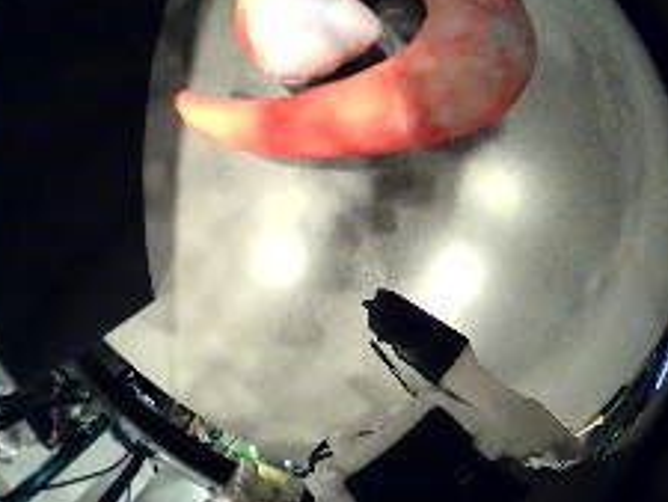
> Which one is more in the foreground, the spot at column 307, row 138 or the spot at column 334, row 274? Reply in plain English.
Looking at the spot at column 307, row 138 and the spot at column 334, row 274, the camera sits closer to the spot at column 307, row 138.
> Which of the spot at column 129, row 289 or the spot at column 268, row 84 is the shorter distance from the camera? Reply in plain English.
The spot at column 129, row 289 and the spot at column 268, row 84 differ in depth, and the closer of them is the spot at column 268, row 84.
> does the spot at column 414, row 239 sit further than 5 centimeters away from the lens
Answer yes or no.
yes
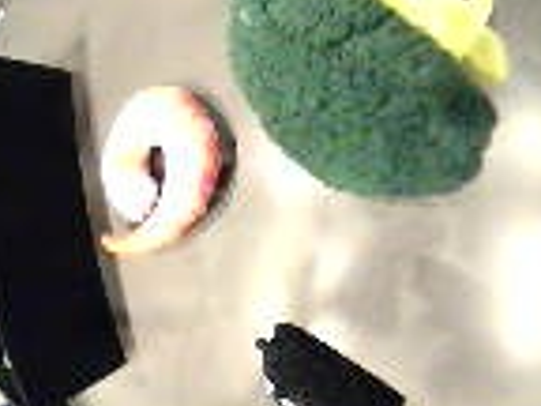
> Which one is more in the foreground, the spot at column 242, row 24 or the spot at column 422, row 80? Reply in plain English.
Looking at the spot at column 242, row 24 and the spot at column 422, row 80, the camera sits closer to the spot at column 422, row 80.
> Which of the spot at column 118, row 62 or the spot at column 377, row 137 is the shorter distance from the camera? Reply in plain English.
The spot at column 118, row 62 and the spot at column 377, row 137 differ in depth, and the closer of them is the spot at column 377, row 137.
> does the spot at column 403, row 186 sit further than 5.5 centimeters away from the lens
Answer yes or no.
yes
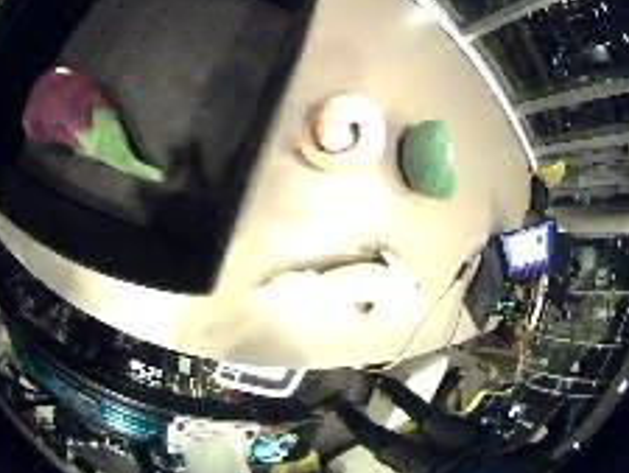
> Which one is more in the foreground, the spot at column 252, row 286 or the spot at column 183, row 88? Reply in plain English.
Looking at the spot at column 252, row 286 and the spot at column 183, row 88, the camera sits closer to the spot at column 183, row 88.
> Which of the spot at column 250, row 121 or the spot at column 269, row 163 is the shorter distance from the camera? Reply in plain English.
The spot at column 250, row 121 and the spot at column 269, row 163 differ in depth, and the closer of them is the spot at column 250, row 121.
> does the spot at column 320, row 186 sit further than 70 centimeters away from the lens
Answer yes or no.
no
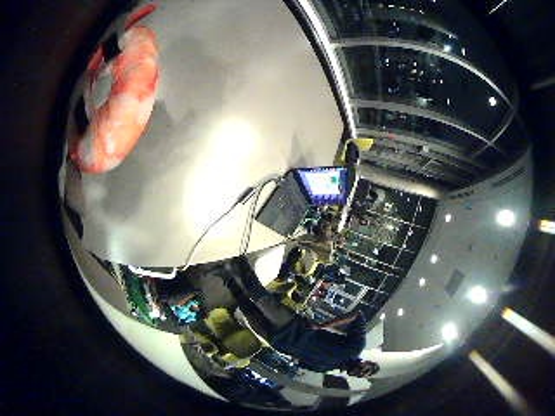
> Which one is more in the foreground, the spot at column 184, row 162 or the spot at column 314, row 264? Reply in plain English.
Looking at the spot at column 184, row 162 and the spot at column 314, row 264, the camera sits closer to the spot at column 184, row 162.
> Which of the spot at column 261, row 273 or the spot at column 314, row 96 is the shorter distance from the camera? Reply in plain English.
The spot at column 261, row 273 and the spot at column 314, row 96 differ in depth, and the closer of them is the spot at column 314, row 96.
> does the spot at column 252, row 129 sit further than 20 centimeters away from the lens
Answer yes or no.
yes
